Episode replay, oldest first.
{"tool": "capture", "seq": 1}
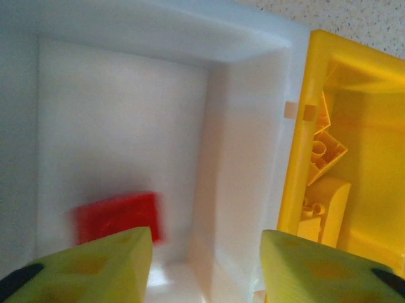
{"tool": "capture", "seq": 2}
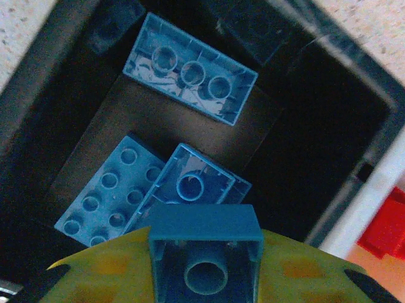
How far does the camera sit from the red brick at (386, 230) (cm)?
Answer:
15.2
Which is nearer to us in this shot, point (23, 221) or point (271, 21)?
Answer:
point (271, 21)
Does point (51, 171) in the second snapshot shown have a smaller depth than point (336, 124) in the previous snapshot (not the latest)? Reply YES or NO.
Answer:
YES
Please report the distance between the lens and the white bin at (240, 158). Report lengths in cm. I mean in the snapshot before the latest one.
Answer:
12.7
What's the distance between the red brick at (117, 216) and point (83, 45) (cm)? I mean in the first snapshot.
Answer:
9.7
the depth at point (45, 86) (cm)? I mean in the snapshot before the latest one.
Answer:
13.2
